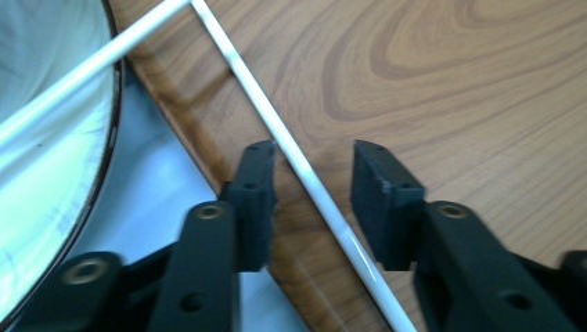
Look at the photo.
How far does the camera sit from the thin white chopstick @ 305,177? Tell me briefly.
Answer: Looks like 0.112 m.
Quick one: depth of the bowl @ 42,159? Tell me briefly.
Answer: 0.107 m.
Please compute the straight-line distance between the thin white chopstick @ 305,177 and the bowl @ 42,159. Tell me briefly.
Answer: Around 0.095 m, point to point.
I want to know how far point 280,230 is from the tray @ 443,76. Tell me briefly.
Answer: Best guess: 0.092 m.
Could you work out the distance between point 353,129 and point 177,184? Tell me briefly.
Answer: It comes to 0.072 m.
Could you estimate how far point 539,259 is from the camera? Tell me briefly.
Answer: The depth is 0.116 m.
